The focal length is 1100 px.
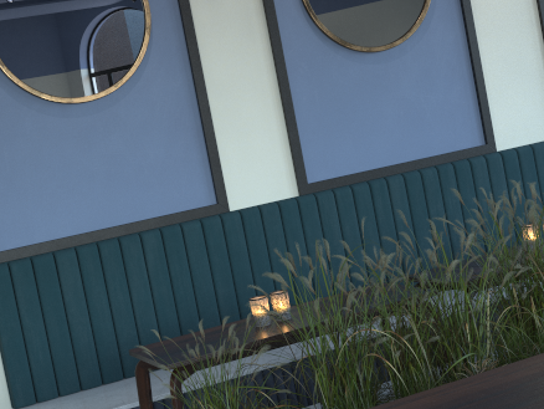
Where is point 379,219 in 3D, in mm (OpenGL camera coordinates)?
(592, -82, -6088)

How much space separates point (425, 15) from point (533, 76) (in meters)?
0.83

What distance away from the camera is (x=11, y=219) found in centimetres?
535

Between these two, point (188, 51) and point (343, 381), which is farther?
point (188, 51)

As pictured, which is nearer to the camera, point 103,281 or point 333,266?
point 103,281

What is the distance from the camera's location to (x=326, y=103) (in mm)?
6042

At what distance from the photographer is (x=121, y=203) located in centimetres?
557

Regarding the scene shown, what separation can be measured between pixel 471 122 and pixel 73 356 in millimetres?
2663

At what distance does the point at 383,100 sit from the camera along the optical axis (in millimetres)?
6187

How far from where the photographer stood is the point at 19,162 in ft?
17.6

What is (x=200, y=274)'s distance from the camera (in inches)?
223

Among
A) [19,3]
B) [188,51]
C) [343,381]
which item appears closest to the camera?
[343,381]

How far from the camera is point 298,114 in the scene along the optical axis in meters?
5.97

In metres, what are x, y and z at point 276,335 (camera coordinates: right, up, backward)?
(0.02, -0.51, -4.34)

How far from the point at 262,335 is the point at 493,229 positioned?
2422 millimetres

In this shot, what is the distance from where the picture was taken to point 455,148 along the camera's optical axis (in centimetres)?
638

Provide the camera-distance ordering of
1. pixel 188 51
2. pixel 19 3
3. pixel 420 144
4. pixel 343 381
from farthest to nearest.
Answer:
pixel 420 144, pixel 188 51, pixel 19 3, pixel 343 381

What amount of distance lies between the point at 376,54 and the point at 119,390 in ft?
7.73

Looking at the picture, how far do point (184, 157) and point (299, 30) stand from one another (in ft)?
3.16

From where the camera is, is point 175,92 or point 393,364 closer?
point 393,364

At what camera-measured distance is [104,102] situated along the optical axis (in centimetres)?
554

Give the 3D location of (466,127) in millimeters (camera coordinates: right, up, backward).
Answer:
(1129, 448, -6413)

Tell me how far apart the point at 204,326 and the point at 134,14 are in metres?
1.63
